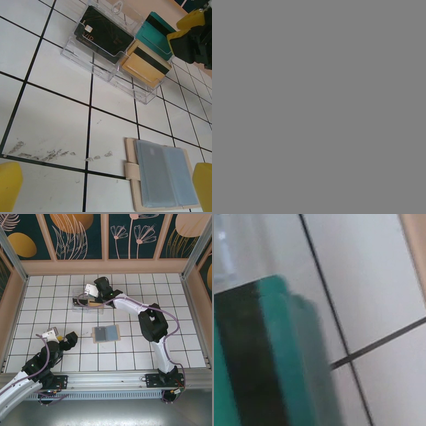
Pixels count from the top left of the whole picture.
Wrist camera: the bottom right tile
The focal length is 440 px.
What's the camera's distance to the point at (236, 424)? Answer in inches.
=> 3.7 in.
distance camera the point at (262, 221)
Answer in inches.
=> 9.7 in.
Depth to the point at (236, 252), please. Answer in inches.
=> 9.0 in.
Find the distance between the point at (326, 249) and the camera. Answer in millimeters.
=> 276 mm.
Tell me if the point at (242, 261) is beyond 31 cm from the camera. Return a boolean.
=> False
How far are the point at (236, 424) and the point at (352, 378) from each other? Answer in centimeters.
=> 18.0 cm.
